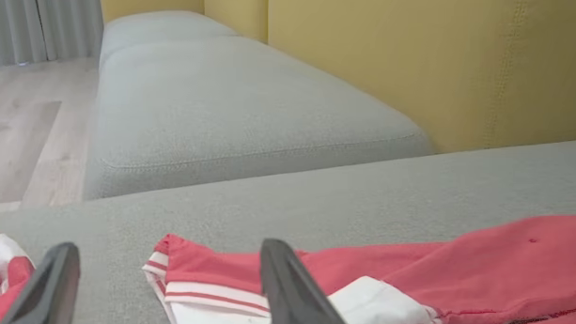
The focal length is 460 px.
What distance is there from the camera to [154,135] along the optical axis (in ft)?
2.35

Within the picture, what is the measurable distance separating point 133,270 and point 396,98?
2.373ft

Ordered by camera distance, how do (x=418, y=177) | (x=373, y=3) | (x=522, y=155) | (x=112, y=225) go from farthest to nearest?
(x=373, y=3) > (x=522, y=155) > (x=418, y=177) > (x=112, y=225)

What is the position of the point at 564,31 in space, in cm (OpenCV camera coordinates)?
(36.2, -17.2, 73.8)

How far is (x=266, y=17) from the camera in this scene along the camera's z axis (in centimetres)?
174.7

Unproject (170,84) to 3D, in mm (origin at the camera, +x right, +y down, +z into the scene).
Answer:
(-241, -164, 953)

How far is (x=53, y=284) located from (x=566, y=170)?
0.56 meters

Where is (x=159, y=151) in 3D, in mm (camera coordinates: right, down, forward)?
(-191, -18, 681)

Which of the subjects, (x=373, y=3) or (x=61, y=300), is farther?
(x=373, y=3)

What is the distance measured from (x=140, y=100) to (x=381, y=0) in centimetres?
50.9

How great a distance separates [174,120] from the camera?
76.1 cm

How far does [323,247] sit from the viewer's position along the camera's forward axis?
1.237 feet

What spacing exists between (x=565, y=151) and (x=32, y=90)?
2.64 meters

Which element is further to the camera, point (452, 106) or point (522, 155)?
point (452, 106)

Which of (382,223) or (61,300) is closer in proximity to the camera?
(61,300)

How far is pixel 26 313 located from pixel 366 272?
269 mm

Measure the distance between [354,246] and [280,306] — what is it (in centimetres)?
26.6

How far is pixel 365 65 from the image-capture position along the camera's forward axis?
1.07m

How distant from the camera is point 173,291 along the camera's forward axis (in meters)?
0.28

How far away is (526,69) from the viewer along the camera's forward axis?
29.56 inches

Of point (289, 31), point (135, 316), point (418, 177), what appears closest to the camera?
point (135, 316)

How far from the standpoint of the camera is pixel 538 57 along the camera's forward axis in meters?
0.75

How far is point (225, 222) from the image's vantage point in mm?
415
